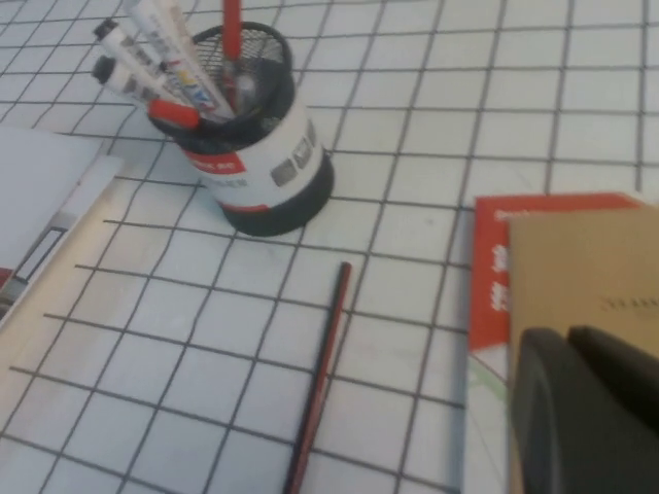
Operator: Which of the two, point (x=362, y=159) or point (x=330, y=377), is further from the camera?
Robot: Point (x=362, y=159).
Operator: how far point (x=441, y=385) from point (x=278, y=233)
Robot: 6.2 in.
Operator: Check whether the distance from the camera to point (x=297, y=334) is below 10 in. Reply YES or NO.
Robot: NO.
